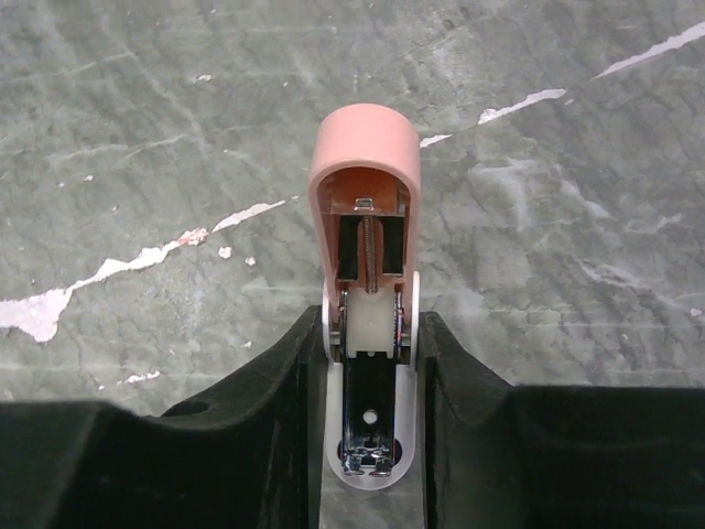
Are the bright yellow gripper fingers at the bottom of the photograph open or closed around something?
The fingers are black, not yellow.

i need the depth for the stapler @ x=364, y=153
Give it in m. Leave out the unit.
0.096

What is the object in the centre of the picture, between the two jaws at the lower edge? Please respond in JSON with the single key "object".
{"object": "stapler"}

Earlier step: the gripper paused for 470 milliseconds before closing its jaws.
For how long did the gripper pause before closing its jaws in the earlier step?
470 milliseconds

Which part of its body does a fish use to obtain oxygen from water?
A fish uses its gills to obtain oxygen from water.

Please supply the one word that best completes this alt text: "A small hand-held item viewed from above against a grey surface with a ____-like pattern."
Marble

